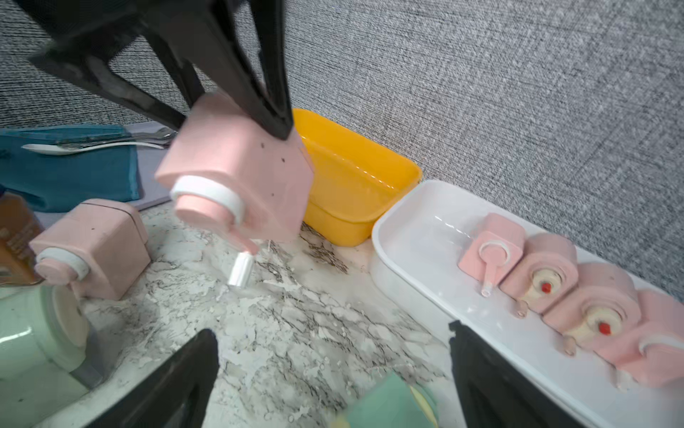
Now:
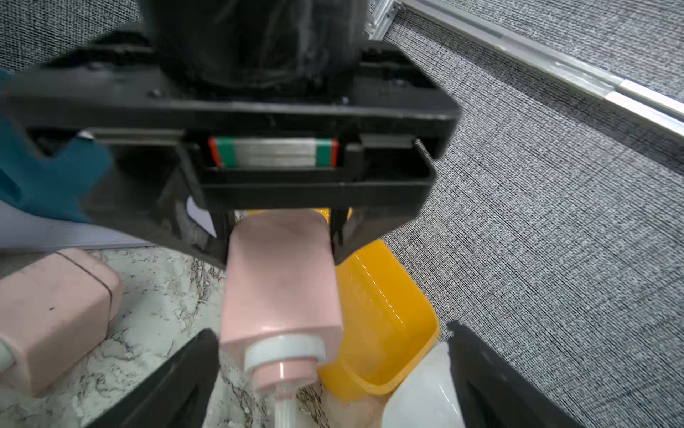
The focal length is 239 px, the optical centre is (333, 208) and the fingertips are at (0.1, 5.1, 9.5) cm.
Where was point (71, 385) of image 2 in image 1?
[141, 290]
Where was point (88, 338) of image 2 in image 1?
[135, 254]
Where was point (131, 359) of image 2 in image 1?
[176, 268]
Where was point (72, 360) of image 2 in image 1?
[132, 273]
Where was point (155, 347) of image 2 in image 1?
[191, 258]
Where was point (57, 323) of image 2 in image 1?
[101, 235]
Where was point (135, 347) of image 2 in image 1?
[176, 261]
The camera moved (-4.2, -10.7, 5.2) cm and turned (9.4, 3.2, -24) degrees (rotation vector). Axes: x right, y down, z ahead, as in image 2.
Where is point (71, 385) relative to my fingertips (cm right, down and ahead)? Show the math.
In image 1: (141, 290)
Lens distortion: small
With the camera's turn undone = (141, 290) rotated by (-9.4, -3.2, 24) degrees = (82, 241)
Parallax in y = 241 - 385 = -144 px
Pixels from centre = 241 - 208 = 33 px
Depth = (focal length * move down - pixels from centre * move ahead) / parallax = (239 * (-10.7) - 33 * 5.2) / (-144) = (-2557.3 - 171.6) / (-144) = -2728.9 / (-144) = 19.0 cm
Right of the camera ≈ -20.8 cm
Down from the camera ≈ 13.2 cm
From the fingertips = (right, down, depth) - fingertips = (-20.8, 13.2, 19.0) - (0.1, 5.1, 9.5) = (-20.9, 8.1, 9.5) cm
Would closing now pinch that exact spot? no
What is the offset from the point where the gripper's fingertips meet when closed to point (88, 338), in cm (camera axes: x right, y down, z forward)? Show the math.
In image 1: (135, 254)
Lens distortion: small
With the camera's turn undone = (135, 254) rotated by (-9.4, -3.2, 24) degrees = (98, 203)
Parallax in y = 203 - 338 = -135 px
Pixels from centre = 203 - 208 = -5 px
Depth = (focal length * move down - pixels from centre * move ahead) / parallax = (239 * (-10.7) - (-5) * 5.2) / (-135) = (-2557.3 - (-26)) / (-135) = -2531.3 / (-135) = 18.8 cm
Right of the camera ≈ -19.3 cm
Down from the camera ≈ 9.6 cm
From the fingertips = (right, down, depth) - fingertips = (-19.3, 9.6, 18.8) - (0.1, 5.1, 9.5) = (-19.4, 4.5, 9.3) cm
Would closing now pinch that exact spot? no
